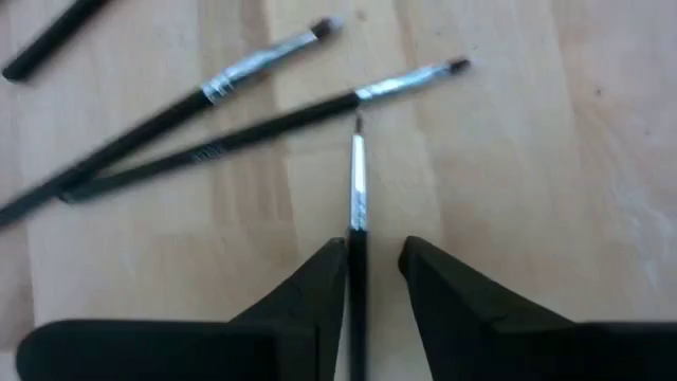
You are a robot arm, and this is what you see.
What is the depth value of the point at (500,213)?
97 millimeters.
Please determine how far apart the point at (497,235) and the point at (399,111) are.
44 millimeters.
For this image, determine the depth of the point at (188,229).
95 millimeters.
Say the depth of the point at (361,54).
92 millimeters.
